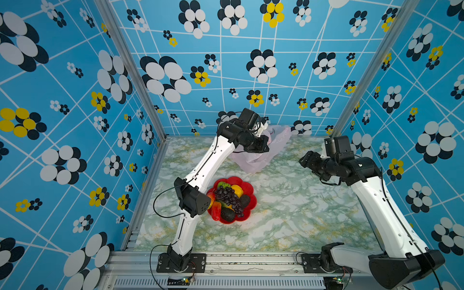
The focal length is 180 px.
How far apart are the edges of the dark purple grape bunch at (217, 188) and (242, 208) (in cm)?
15.5
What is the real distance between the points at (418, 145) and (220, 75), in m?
0.911
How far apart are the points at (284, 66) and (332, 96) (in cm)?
36.0
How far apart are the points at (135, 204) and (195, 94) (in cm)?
69.6
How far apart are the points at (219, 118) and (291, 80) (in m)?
0.489
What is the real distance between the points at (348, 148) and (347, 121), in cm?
70.5
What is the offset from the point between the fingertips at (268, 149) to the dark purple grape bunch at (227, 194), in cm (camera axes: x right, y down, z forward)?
-18.6, 21.1, 6.8
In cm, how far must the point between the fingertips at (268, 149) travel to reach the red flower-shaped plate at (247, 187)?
26.4
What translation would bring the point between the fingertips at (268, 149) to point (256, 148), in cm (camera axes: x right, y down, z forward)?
-6.3, -0.4, -8.0
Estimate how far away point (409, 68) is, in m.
0.721
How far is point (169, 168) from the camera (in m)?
1.069
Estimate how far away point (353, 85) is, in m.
0.971
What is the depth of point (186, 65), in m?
0.905
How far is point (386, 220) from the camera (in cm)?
41.2
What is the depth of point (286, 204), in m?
0.924
